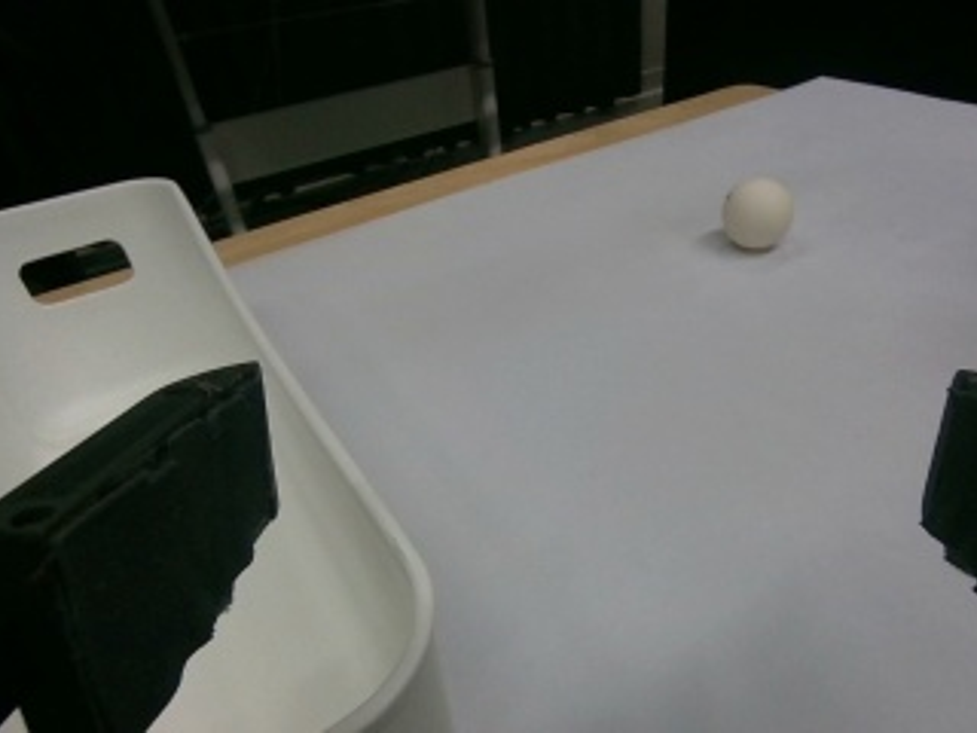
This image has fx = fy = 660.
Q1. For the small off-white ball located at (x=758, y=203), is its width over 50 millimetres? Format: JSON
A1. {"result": false}

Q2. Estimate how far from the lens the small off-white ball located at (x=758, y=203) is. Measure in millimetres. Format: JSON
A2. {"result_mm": 371}

